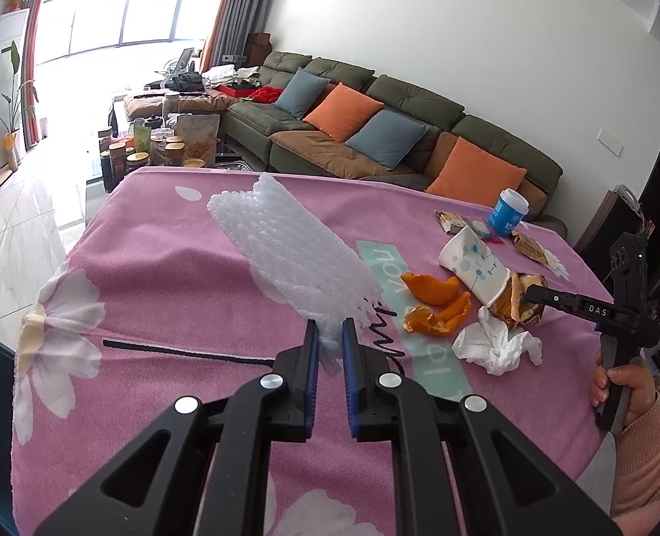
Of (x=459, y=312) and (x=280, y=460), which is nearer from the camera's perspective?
(x=280, y=460)

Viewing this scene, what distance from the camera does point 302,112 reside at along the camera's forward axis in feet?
5.507

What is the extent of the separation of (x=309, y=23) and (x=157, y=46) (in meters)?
2.448

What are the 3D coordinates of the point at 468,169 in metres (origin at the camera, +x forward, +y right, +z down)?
(1.118, 0.645, -0.452)

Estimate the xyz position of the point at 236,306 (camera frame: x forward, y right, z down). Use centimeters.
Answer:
(17.3, -6.1, 2.5)

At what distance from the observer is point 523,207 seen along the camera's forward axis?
34.7 cm

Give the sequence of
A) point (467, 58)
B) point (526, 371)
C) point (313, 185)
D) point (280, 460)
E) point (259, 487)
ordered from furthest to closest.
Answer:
point (467, 58), point (313, 185), point (526, 371), point (280, 460), point (259, 487)

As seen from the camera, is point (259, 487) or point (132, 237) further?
point (132, 237)

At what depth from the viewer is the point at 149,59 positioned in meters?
2.411

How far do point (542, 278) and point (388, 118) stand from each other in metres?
1.384

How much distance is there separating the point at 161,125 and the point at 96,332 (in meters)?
1.403

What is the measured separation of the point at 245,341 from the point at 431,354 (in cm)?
12.8

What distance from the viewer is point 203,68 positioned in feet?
7.360

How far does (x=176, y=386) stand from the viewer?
0.401ft

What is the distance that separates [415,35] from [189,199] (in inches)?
75.95

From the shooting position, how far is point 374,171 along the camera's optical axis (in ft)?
4.005

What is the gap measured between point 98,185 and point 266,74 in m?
1.973

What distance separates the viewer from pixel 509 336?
202 mm

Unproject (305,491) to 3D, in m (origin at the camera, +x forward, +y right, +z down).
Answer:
(0.103, -0.012, 0.110)

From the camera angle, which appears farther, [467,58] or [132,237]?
[467,58]

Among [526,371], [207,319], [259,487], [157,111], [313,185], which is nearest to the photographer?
[259,487]

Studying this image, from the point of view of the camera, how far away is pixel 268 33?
2264 mm

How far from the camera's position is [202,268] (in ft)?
0.570
